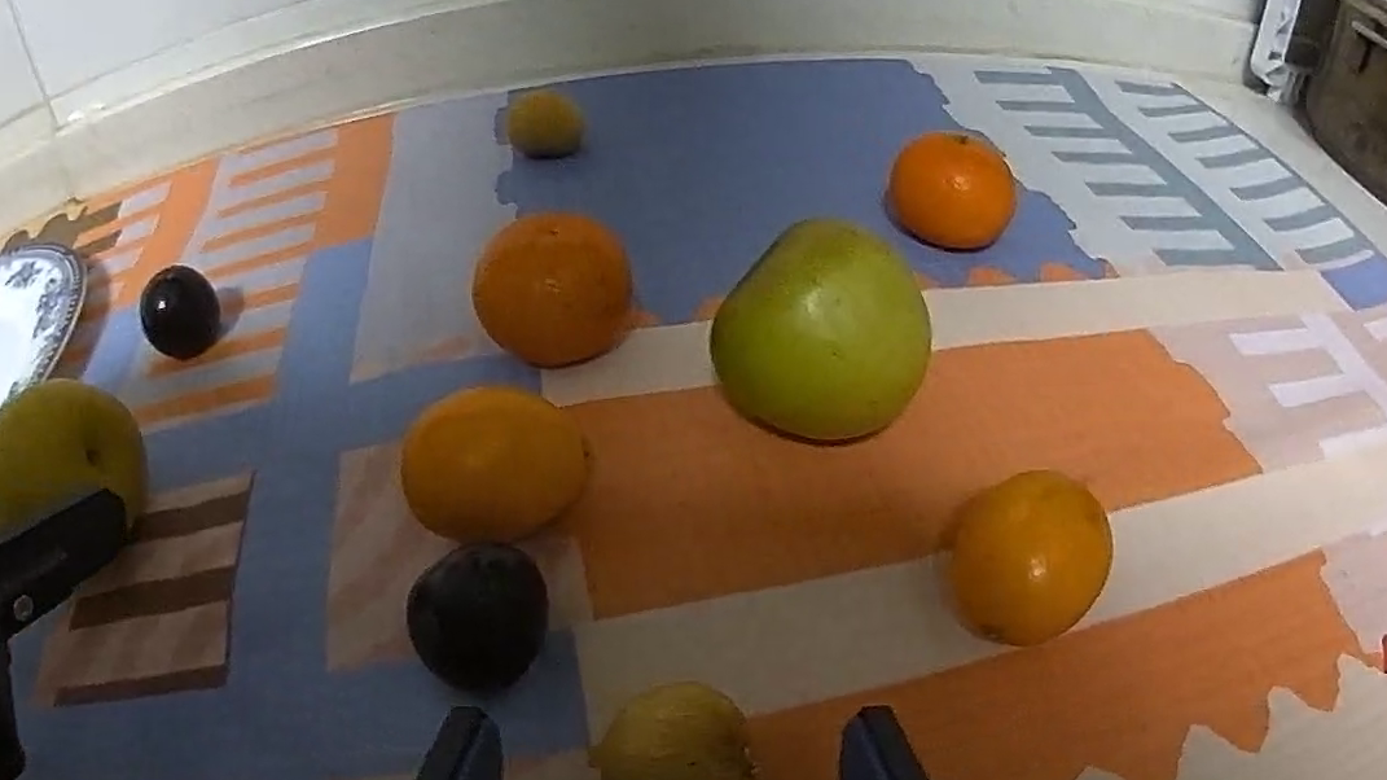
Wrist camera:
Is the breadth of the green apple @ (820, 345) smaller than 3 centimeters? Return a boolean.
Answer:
False
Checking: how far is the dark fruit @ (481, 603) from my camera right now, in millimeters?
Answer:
135 millimeters.
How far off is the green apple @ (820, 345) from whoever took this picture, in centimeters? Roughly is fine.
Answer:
16 centimeters.
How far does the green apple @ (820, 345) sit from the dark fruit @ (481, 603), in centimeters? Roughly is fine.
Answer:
8 centimeters.
